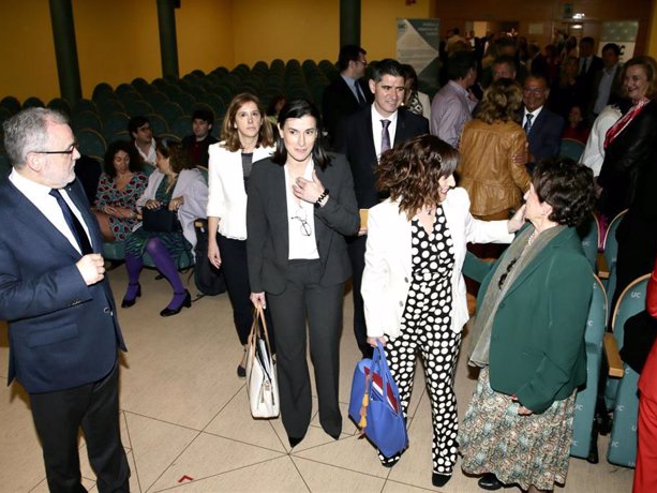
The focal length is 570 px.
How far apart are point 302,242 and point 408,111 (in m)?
1.19

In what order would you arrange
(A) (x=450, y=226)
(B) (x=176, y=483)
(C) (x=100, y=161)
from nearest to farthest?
(A) (x=450, y=226)
(B) (x=176, y=483)
(C) (x=100, y=161)

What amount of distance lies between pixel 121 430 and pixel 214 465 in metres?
0.63

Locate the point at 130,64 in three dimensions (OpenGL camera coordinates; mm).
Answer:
(-5144, 4714, -14919)

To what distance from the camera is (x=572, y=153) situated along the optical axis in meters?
5.34

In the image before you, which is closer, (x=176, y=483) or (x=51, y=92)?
(x=176, y=483)

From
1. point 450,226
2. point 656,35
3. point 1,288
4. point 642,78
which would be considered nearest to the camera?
point 1,288

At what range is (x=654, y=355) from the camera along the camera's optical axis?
6.70 feet

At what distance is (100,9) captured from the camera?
1370 cm

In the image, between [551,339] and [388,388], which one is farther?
[388,388]

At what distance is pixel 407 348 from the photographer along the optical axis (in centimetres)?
250

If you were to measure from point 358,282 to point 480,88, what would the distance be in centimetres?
402

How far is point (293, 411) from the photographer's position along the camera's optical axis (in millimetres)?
2883

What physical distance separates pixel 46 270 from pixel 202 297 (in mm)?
2796

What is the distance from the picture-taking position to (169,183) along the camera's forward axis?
14.8ft

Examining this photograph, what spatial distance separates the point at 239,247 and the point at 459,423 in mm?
1523

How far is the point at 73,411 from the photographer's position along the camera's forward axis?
2.17m

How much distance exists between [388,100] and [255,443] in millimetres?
1958

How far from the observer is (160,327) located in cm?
425

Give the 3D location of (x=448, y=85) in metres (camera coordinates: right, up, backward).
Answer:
(0.98, 1.32, -4.70)

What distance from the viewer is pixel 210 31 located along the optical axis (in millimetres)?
17910

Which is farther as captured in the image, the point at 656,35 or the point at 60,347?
the point at 656,35

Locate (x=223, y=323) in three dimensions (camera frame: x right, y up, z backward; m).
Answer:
(-0.78, -0.57, -4.29)
